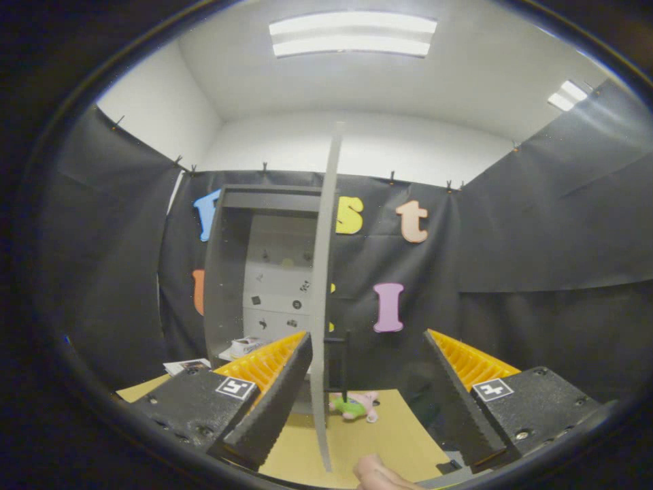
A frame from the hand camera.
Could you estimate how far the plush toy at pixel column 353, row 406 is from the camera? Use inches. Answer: 24.2 inches.
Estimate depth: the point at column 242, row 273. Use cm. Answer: 90.8 centimetres.
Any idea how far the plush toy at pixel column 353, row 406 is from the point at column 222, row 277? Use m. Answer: 0.723 metres.
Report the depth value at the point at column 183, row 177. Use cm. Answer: 130.3 centimetres.
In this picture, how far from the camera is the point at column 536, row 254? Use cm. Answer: 54.3 centimetres.
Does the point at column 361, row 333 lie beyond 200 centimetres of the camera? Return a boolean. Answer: False
